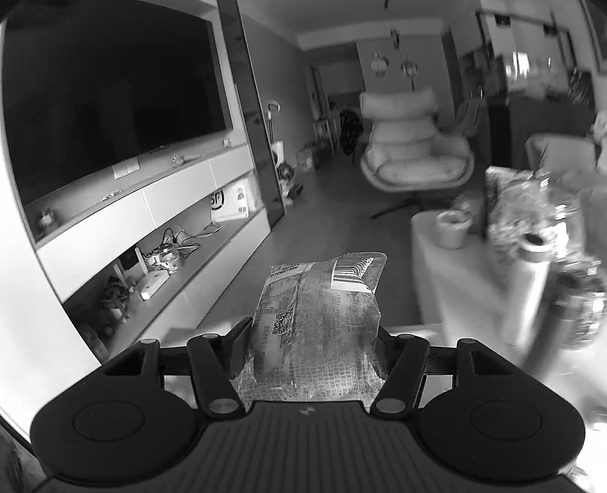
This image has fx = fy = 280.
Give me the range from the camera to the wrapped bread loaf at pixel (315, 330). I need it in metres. About 0.11 m
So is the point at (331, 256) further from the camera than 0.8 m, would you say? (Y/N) Y
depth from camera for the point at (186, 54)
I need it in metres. About 1.35 m
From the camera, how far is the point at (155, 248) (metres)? About 1.49 m
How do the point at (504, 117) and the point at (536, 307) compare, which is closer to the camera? The point at (536, 307)
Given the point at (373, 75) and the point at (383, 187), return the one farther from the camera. The point at (373, 75)
